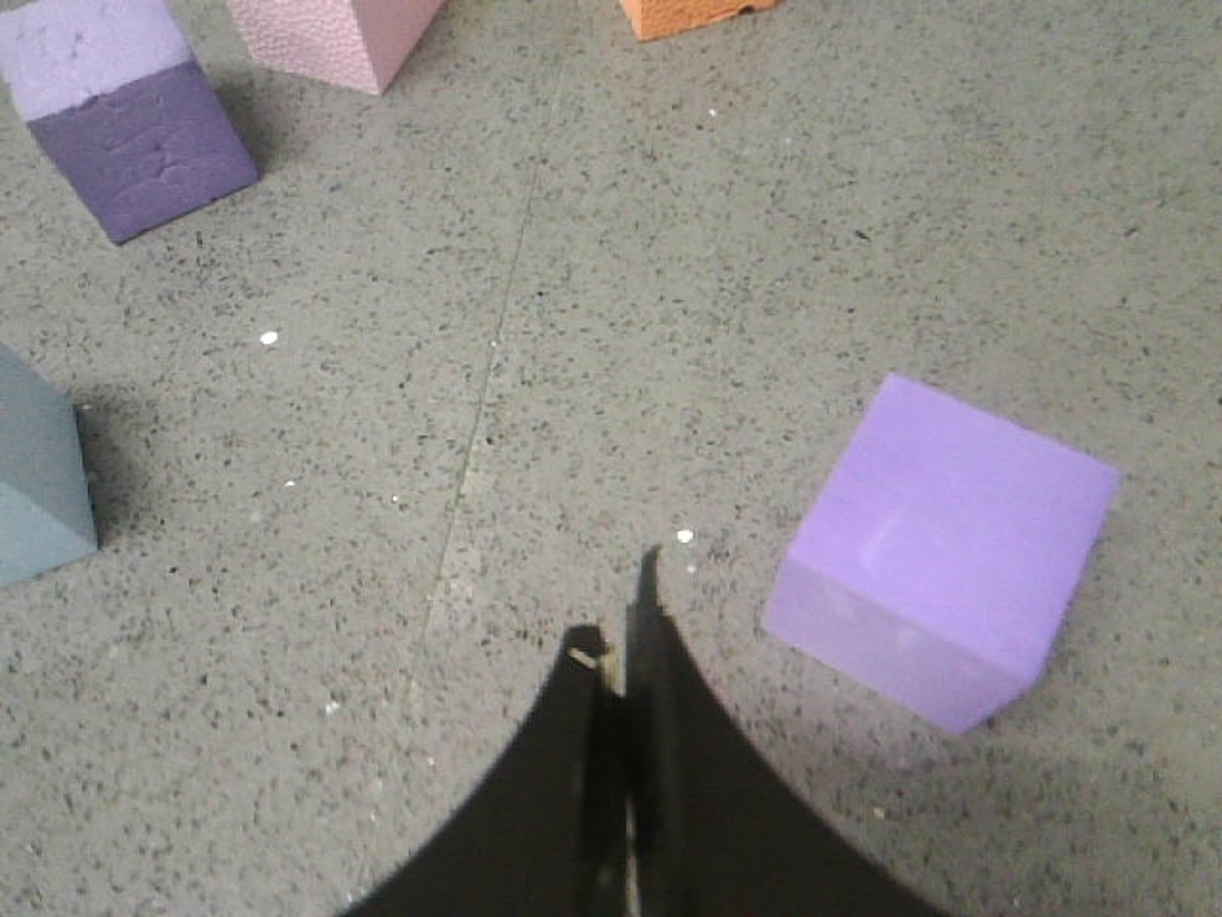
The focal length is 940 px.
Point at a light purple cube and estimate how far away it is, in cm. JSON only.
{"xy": [940, 547], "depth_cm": 21.9}
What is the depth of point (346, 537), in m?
0.29
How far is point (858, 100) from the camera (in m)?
0.37
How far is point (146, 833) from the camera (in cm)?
25.5
